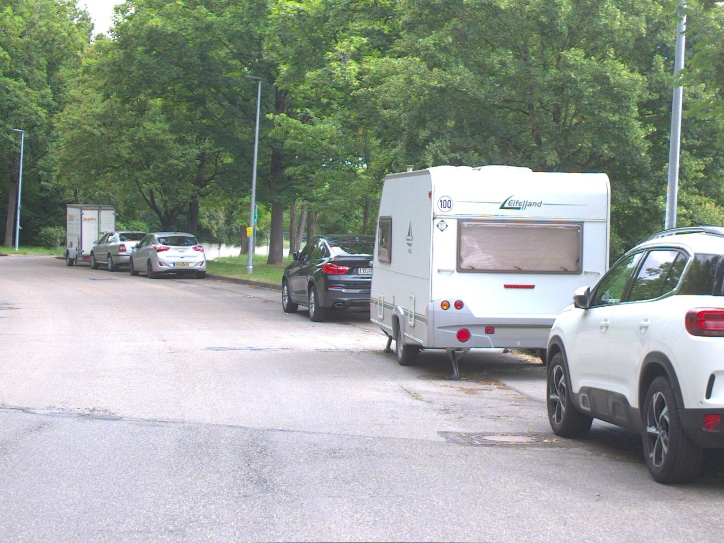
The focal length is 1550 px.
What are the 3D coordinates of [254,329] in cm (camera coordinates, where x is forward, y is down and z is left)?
(2639, 99, 184)

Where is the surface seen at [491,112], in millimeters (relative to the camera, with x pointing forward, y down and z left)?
(27967, -2843, -2336)

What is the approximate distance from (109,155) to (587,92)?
117 ft

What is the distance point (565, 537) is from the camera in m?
8.49

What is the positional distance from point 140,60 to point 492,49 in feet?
70.2

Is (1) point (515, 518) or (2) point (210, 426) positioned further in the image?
(2) point (210, 426)

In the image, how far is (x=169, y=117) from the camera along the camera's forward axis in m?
59.1

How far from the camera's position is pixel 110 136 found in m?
56.8

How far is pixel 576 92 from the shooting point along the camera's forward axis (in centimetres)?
2675

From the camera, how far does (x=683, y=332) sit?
10.0 m

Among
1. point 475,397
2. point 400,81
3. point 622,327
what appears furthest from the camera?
point 400,81

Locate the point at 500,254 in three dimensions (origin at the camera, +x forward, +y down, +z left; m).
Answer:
(17.93, -0.20, -1.60)

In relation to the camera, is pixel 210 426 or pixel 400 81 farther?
pixel 400 81

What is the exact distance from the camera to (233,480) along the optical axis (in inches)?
399

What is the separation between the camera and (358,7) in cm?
3484

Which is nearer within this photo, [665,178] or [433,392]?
[433,392]

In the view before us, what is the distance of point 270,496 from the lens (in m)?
9.65

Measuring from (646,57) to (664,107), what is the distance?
2.42 meters

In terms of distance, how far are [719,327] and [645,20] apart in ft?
58.5

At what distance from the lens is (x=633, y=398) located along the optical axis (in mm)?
11072

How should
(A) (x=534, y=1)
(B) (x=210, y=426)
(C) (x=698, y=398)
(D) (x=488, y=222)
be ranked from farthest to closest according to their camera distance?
(A) (x=534, y=1) → (D) (x=488, y=222) → (B) (x=210, y=426) → (C) (x=698, y=398)

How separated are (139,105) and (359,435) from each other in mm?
42302

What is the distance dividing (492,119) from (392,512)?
19442 mm
